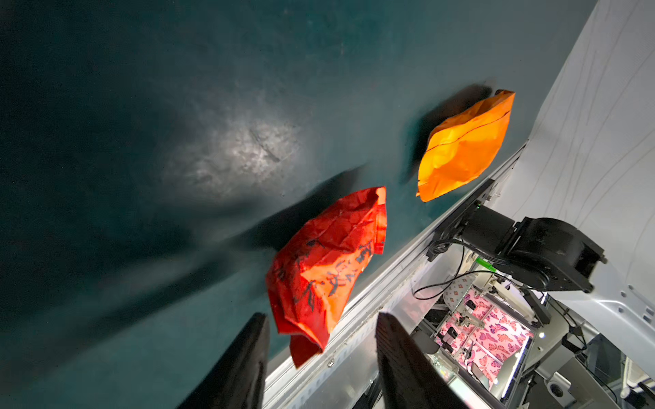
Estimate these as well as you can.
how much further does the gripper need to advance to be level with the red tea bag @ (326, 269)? 1.5 cm from the fingertips.
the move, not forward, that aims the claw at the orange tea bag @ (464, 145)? Approximately 11.1 cm right and 4.2 cm up.
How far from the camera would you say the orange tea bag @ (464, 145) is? Approximately 18.1 cm.
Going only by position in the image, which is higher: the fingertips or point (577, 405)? In the image, the fingertips appear higher than point (577, 405).
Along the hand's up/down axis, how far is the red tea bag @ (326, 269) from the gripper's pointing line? Just 1.7 cm up.
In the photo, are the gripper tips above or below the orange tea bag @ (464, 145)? In the photo, the gripper tips are below the orange tea bag @ (464, 145).
